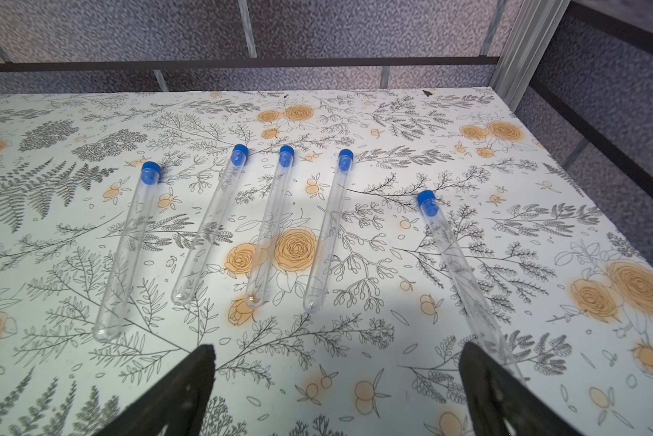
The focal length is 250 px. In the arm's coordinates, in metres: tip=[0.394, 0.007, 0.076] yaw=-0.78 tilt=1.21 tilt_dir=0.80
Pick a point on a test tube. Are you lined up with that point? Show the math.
Test tube: at (193, 273)
Spot straight below the gripper: (335, 392)
Error right in the image ≈ -0.107 m
Error up in the image ≈ 0.068 m
Image right, in the arm's axes = (cos(yaw), sin(yaw)) = (cos(-0.78), sin(-0.78)) = (0.711, -0.703)
Image up, in the arm's axes = (-sin(yaw), cos(yaw)) = (0.703, 0.711)
Move = error right × image right + error up × image up = -0.107 × (0.711, -0.703) + 0.068 × (0.703, 0.711) = (-0.028, 0.124) m
Goal = tip + move = (0.394, 0.007) + (-0.028, 0.124) = (0.366, 0.131) m
Distance to move = √((-0.028)² + 0.124²) = 0.127 m
Lined up (within 0.02 m)? 0.127 ≥ 0.02, so no
